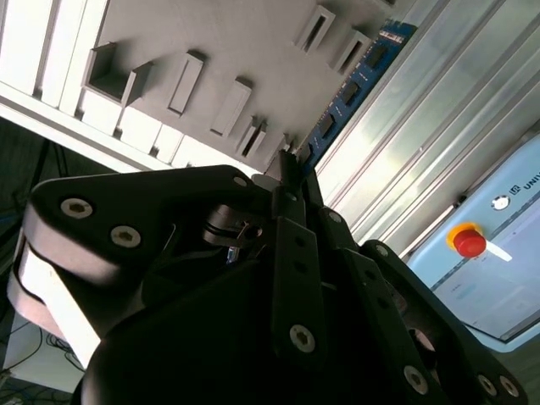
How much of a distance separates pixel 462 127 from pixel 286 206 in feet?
0.957

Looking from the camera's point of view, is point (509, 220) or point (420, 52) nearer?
point (420, 52)

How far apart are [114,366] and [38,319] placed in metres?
0.049

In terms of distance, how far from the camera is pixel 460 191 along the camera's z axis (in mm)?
366

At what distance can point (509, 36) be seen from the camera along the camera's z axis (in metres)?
0.285

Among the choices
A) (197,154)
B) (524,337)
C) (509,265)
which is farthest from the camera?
(524,337)

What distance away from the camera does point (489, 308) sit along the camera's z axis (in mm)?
422

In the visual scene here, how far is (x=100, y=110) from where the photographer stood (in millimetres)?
324

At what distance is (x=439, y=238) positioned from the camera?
361 mm

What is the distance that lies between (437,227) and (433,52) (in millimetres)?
179

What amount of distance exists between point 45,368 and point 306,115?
6.505ft

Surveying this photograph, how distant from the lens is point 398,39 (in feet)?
0.395

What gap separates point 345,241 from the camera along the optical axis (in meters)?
0.118

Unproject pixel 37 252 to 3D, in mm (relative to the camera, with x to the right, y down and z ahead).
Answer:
(-51, 11, 72)

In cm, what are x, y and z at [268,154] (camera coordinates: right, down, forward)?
(-0.2, -4.8, 34.0)

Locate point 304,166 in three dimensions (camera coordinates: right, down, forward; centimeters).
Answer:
(1.5, -1.6, 14.9)

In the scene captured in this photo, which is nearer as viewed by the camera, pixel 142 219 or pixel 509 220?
pixel 142 219

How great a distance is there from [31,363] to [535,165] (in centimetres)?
209.7

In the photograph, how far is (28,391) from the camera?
199.4 cm

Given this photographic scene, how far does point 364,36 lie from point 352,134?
9.6 cm

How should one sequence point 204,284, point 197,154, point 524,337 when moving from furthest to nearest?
1. point 524,337
2. point 197,154
3. point 204,284

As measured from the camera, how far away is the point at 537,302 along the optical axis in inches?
16.54
